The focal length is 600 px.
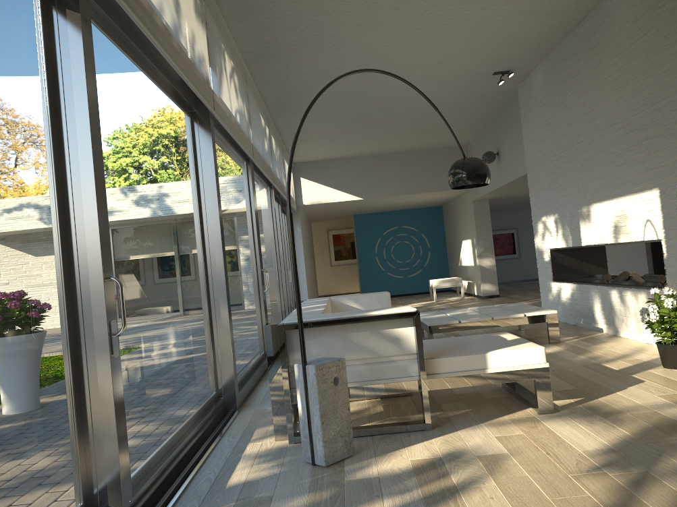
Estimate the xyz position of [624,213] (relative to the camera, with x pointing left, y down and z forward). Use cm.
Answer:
(-253, -36, 528)

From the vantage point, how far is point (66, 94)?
228 centimetres

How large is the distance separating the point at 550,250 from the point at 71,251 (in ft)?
20.3

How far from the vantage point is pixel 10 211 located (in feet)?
6.27

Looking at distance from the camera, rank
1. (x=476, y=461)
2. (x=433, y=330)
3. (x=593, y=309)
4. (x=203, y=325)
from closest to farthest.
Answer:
1. (x=476, y=461)
2. (x=203, y=325)
3. (x=433, y=330)
4. (x=593, y=309)

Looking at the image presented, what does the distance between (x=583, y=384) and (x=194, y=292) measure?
2579 mm

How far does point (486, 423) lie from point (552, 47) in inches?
186

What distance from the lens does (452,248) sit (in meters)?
14.5

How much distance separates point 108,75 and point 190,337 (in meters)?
1.61

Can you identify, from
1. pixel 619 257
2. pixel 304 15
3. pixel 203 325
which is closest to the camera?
pixel 203 325

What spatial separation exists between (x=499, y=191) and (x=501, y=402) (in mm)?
7293

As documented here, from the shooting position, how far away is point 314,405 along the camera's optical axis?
2811 millimetres

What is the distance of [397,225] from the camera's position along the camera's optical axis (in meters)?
15.3

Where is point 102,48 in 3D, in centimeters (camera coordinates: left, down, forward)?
(103, -90, 261)

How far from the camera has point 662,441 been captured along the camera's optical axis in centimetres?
269

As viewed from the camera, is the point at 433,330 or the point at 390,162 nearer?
the point at 433,330

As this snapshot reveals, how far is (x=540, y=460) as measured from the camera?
260cm

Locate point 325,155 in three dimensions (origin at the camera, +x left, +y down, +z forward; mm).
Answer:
(244, -1869, 11361)

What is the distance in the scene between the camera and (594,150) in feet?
18.9

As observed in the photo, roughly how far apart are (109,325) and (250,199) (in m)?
3.79

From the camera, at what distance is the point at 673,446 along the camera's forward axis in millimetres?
2609

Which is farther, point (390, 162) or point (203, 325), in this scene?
point (390, 162)

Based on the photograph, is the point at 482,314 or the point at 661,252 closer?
the point at 482,314
